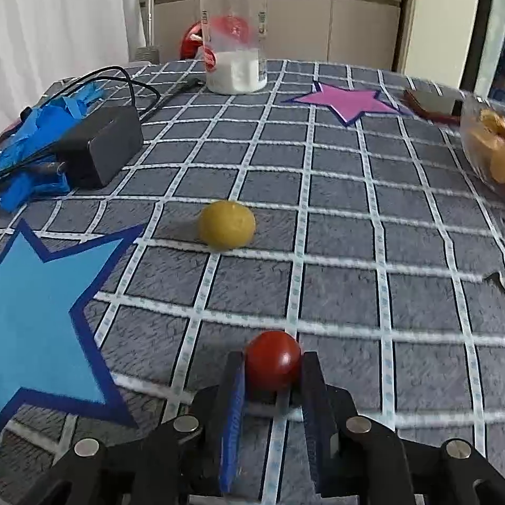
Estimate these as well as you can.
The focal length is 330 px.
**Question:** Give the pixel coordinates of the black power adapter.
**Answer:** (101,147)

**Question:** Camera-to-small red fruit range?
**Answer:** 11.5 centimetres, roughly.

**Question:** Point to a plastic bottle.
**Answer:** (234,23)

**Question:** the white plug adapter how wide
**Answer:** The camera can't see the white plug adapter from here.

